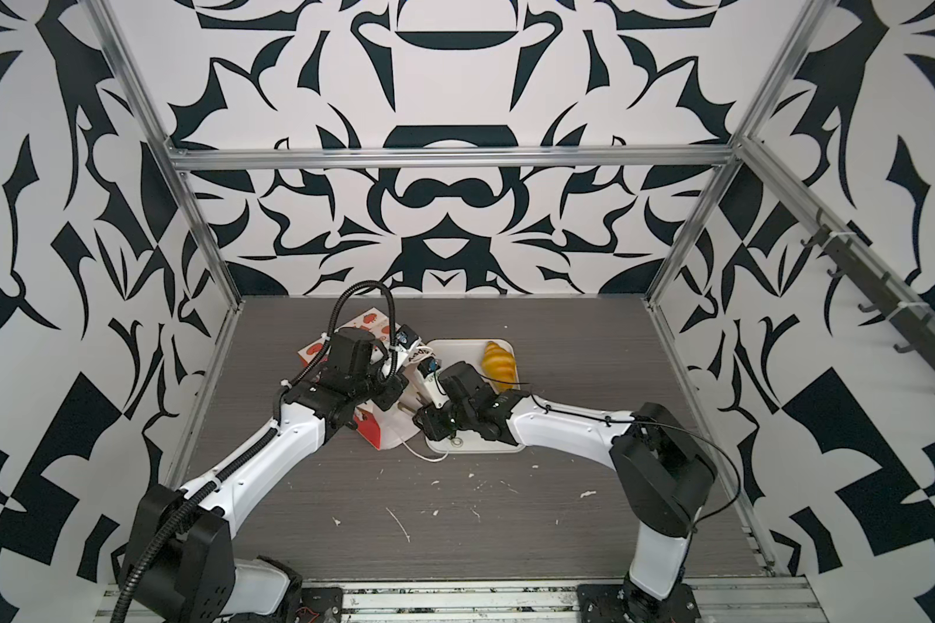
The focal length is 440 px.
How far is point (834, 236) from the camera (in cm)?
69.5
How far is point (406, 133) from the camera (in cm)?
93.4
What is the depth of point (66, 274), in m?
0.705
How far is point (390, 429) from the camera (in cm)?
95.3
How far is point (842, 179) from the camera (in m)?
0.718
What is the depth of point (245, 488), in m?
0.470
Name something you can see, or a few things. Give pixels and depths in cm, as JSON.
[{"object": "aluminium cage frame", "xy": [792, 604], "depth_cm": 77.0}]
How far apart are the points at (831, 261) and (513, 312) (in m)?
0.689
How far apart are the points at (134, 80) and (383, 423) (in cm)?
81.5
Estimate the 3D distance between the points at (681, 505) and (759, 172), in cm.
72.9
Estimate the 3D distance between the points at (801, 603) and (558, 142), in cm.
97.0
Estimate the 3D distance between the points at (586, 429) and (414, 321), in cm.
76.9
